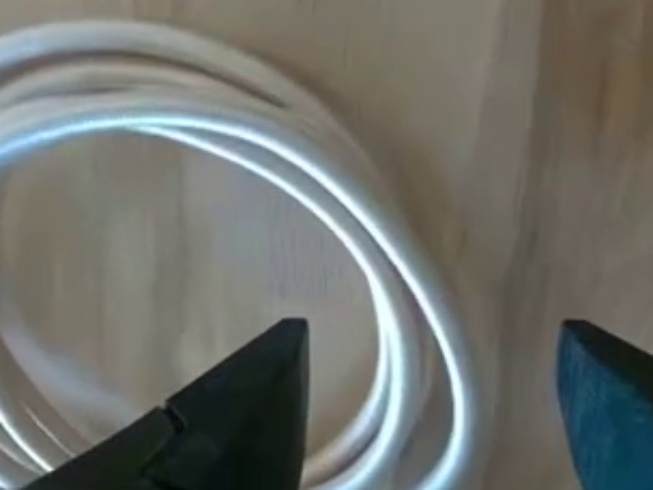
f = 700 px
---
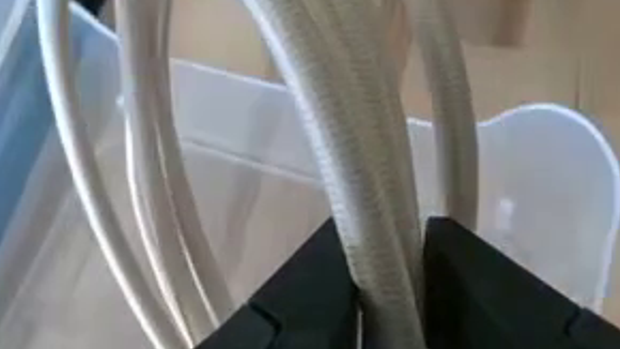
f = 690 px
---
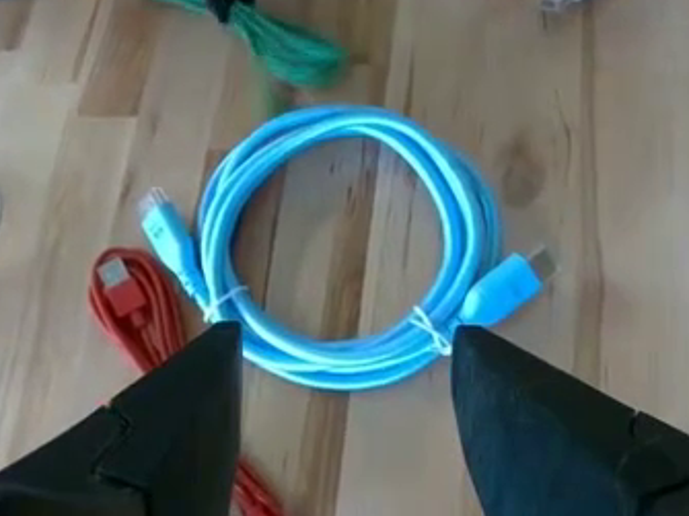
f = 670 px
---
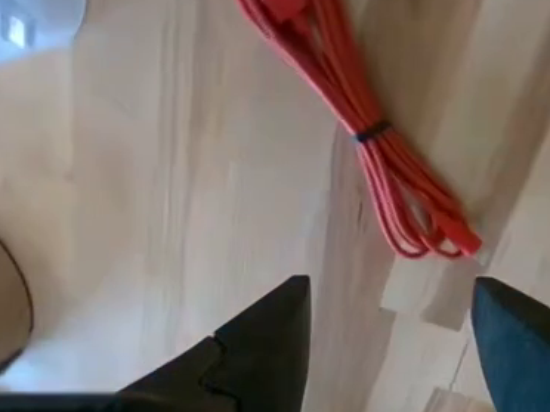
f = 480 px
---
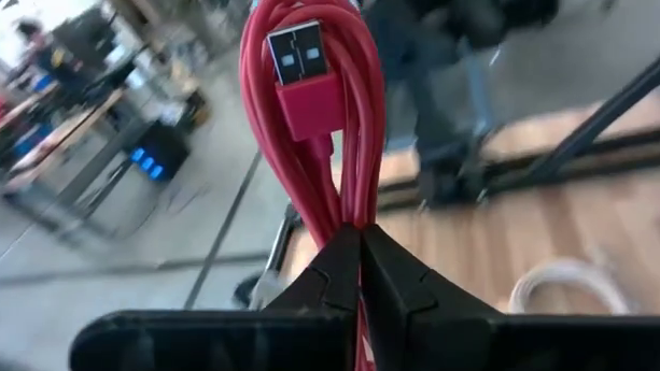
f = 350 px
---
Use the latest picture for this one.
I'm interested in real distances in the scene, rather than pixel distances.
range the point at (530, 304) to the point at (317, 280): 51.5 centimeters
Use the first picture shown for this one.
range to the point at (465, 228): 15.9 centimeters
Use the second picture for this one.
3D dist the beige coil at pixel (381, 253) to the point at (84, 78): 23.7 centimeters
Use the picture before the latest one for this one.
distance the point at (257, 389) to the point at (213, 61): 18.7 centimeters
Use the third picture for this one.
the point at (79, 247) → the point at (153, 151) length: 6.3 centimeters
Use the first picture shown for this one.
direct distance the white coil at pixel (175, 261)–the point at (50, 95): 4.8 centimeters
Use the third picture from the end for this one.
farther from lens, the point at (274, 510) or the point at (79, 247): the point at (79, 247)
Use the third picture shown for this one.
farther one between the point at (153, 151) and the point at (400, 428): the point at (153, 151)
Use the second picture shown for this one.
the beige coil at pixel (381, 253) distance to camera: 8.4 centimeters
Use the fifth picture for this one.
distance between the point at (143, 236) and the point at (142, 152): 86.4 centimeters
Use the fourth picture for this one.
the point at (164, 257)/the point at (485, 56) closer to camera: the point at (485, 56)
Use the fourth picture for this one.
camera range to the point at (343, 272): 24.6 centimeters
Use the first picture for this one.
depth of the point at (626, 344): 9.2 centimeters
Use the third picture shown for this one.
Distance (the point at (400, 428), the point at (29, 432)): 17.5 centimeters
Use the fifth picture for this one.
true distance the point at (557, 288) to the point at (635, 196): 19.7 centimeters
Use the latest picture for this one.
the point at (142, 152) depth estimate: 335.9 centimeters
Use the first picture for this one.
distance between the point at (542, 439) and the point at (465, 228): 6.4 centimeters
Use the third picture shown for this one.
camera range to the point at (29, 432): 30.6 centimeters
